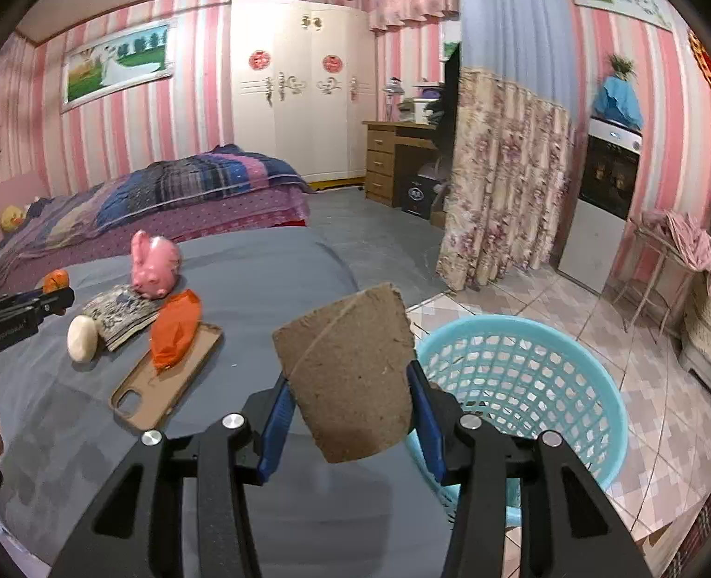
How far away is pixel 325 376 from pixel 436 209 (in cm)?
212.7

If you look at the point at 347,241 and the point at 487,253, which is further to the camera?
the point at 347,241

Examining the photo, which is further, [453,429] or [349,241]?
[349,241]

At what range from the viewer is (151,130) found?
80.80 inches

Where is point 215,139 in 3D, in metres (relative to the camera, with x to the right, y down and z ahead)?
(-1.514, -1.626, 2.531)

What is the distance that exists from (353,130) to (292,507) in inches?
125.49

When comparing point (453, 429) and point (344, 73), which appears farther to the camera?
point (344, 73)

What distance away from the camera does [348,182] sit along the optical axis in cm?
302.1

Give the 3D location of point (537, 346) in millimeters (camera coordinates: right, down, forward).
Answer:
(231, 71, 305)

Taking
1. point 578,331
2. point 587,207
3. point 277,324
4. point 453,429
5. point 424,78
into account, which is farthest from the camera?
point 424,78

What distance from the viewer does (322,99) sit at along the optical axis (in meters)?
2.395

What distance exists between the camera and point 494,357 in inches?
13.16

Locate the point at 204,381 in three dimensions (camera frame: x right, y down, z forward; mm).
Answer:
(-145, 89, 239)

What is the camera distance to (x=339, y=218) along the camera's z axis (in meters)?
2.096

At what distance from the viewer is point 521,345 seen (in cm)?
31.7

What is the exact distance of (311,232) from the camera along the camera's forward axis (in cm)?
52.4

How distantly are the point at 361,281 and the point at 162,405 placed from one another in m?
1.178

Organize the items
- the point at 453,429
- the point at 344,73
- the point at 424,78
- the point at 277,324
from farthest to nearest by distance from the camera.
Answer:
the point at 344,73
the point at 424,78
the point at 277,324
the point at 453,429

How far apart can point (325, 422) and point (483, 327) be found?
277mm

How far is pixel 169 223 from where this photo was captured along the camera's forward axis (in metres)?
1.030

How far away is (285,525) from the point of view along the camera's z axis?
0.138m

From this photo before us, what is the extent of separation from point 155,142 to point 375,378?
10.865 feet

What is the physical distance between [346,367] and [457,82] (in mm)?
1724
